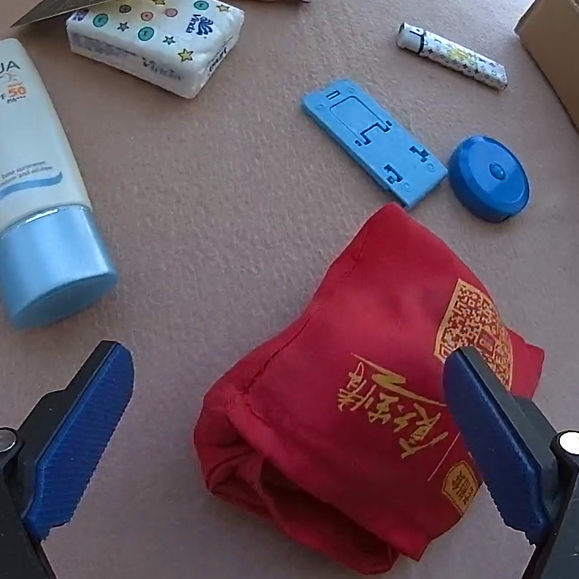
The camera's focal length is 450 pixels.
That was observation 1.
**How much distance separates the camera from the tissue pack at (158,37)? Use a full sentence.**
The tissue pack at (158,37) lies at roughly 190 mm from the camera.

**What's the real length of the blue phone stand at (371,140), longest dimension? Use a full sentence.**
From one end to the other, the blue phone stand at (371,140) is roughly 78 mm.

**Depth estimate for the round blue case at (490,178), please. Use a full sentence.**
The distance from the camera to the round blue case at (490,178) is 223 mm.

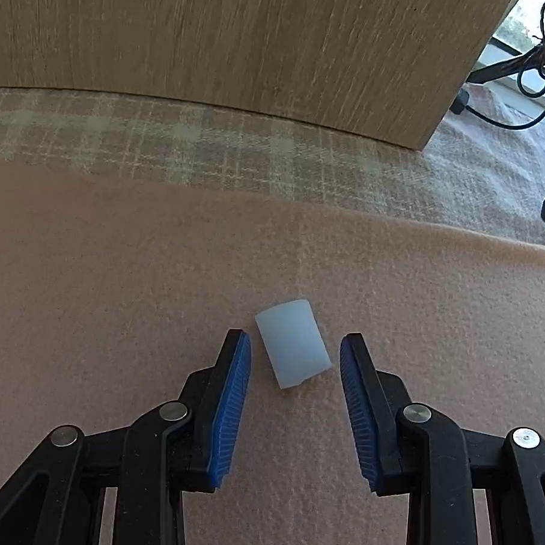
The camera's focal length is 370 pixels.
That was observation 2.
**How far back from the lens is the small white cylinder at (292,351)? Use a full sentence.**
The small white cylinder at (292,351) appears at a camera distance of 126 mm.

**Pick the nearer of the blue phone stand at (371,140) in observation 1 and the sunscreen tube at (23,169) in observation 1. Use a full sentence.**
Weighing the blue phone stand at (371,140) in observation 1 against the sunscreen tube at (23,169) in observation 1 for camera distance, the nearer is the sunscreen tube.

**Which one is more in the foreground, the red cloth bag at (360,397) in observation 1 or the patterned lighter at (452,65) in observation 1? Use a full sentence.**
The nearer to the camera, of the red cloth bag at (360,397) in observation 1 and the patterned lighter at (452,65) in observation 1, is the red cloth bag.

